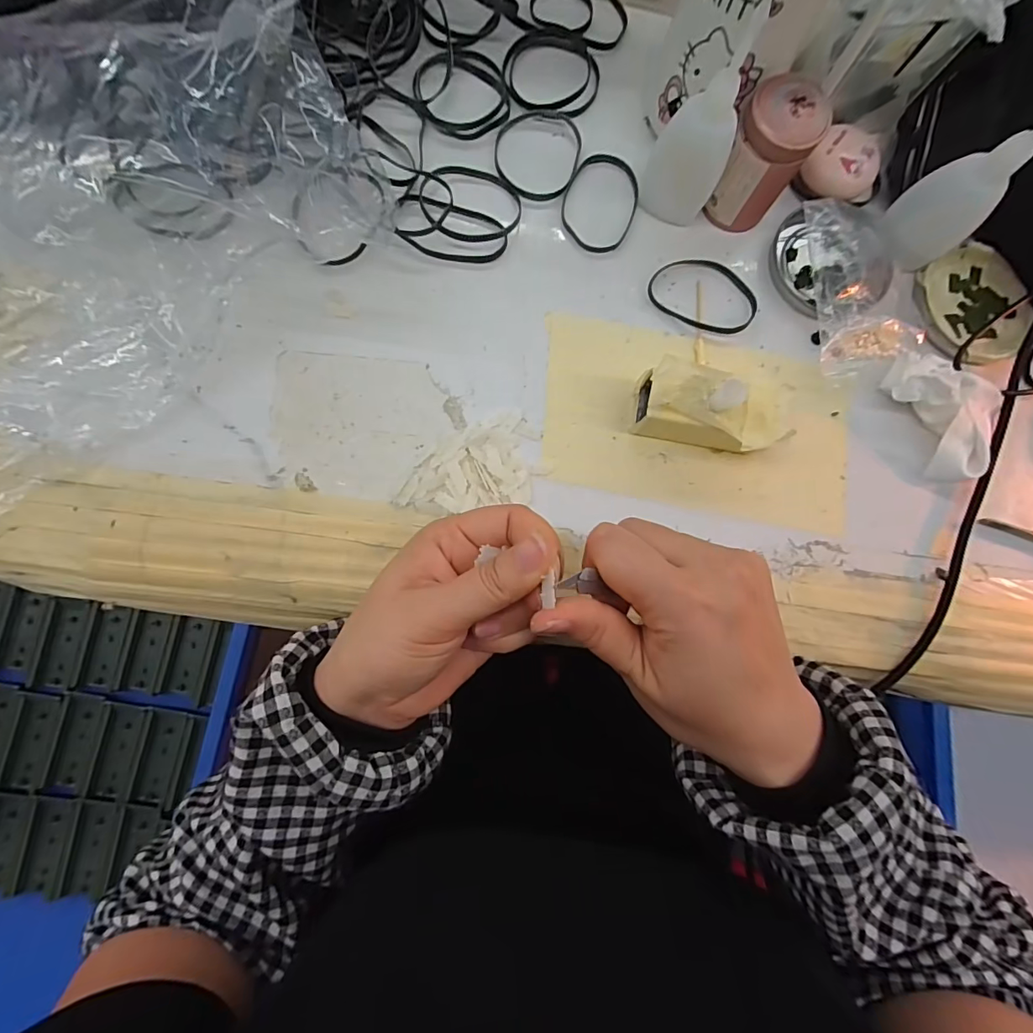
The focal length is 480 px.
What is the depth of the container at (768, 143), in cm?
28.9
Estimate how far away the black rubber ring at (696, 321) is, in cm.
30.9
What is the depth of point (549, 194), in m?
0.31
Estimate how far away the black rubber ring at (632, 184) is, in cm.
31.2
